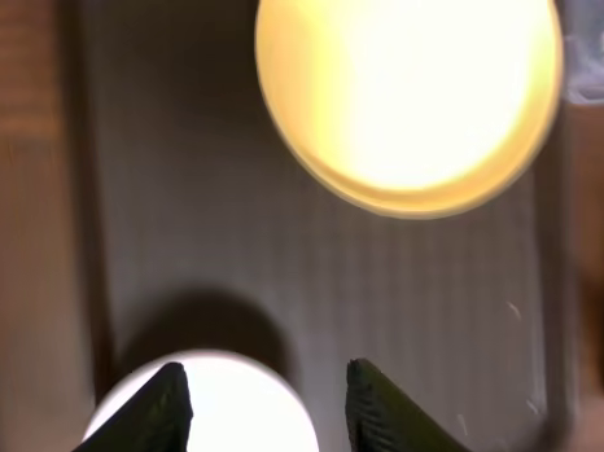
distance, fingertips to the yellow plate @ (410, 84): 223 mm
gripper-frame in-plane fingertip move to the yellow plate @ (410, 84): right 92 mm and up 41 mm
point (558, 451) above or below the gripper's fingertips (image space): below
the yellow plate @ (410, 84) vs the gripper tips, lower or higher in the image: higher
